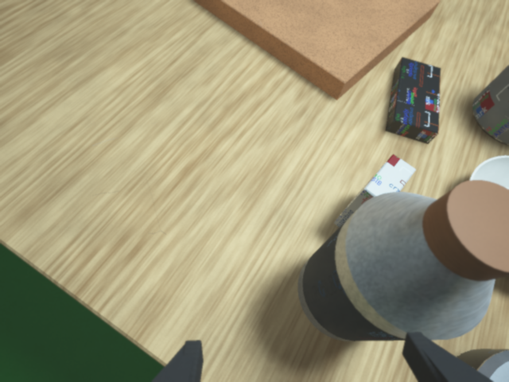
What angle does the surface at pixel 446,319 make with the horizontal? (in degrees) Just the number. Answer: 55
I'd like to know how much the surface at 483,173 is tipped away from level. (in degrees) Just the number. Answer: 57
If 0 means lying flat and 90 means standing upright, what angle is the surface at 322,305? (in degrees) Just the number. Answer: 90
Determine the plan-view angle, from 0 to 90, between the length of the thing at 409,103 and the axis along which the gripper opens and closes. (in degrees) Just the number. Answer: 70
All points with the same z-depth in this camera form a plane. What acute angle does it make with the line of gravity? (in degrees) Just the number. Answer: 62
